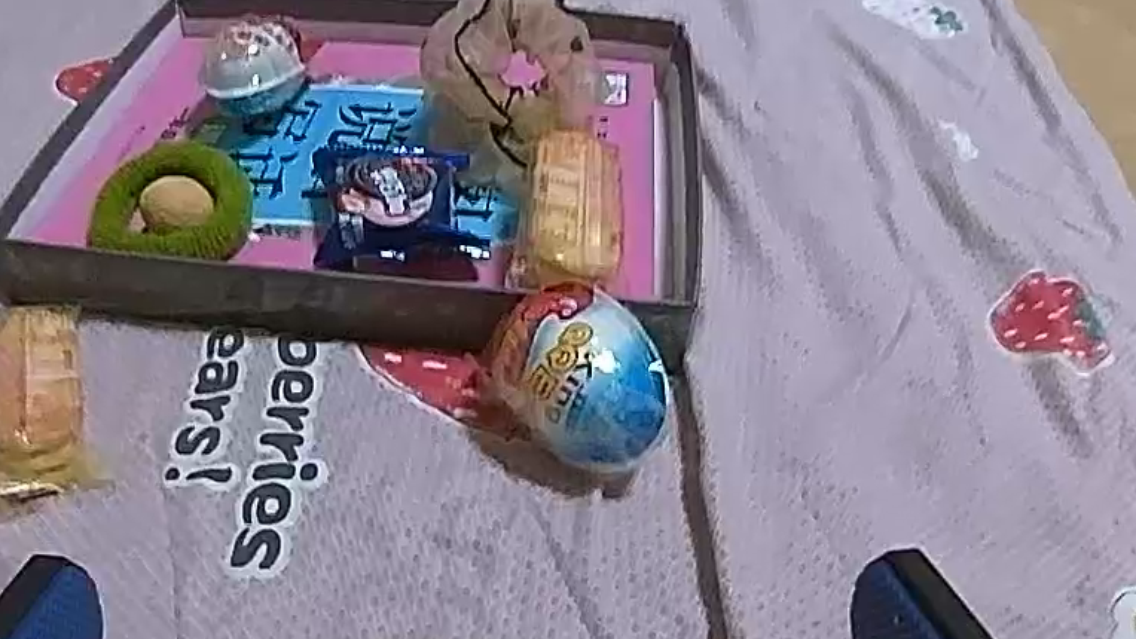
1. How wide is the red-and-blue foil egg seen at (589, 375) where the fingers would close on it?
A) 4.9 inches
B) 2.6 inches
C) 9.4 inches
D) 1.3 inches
B
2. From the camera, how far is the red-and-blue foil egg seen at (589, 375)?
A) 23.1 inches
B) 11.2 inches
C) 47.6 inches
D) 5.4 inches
B
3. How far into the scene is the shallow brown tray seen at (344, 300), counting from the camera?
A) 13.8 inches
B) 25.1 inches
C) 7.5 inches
A
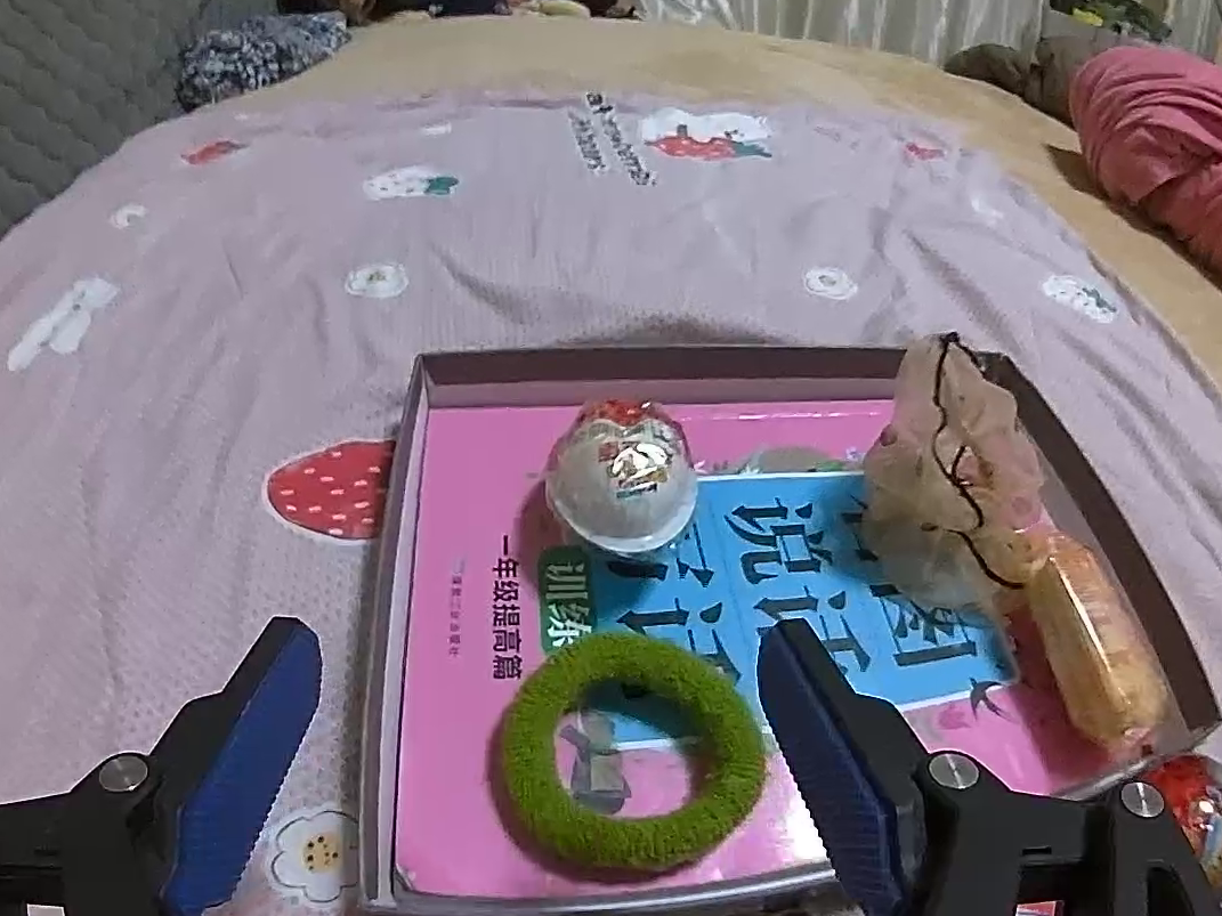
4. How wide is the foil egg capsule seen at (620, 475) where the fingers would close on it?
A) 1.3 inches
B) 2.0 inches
B
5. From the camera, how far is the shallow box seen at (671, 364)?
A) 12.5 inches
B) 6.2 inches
A
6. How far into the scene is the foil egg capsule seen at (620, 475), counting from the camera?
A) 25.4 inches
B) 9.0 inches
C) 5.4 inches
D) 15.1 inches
B
